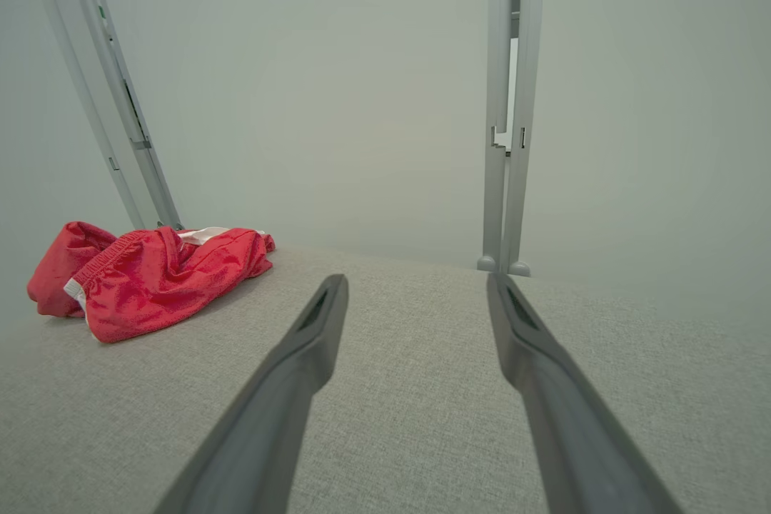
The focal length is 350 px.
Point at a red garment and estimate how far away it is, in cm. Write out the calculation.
Pixel: (80, 241)
Edge pixels: (49, 314), (87, 223)
Size in pixels = sqrt((87 - 49)^2 + (314 - 223)^2) = 99 px
Actual size ≈ 10.8 cm
Depth = focal length * actual size / size in pixels = 350 * 10.8 / 99 = 38.2 cm
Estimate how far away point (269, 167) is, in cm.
88.4
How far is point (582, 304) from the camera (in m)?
0.366
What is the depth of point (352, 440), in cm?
23.5
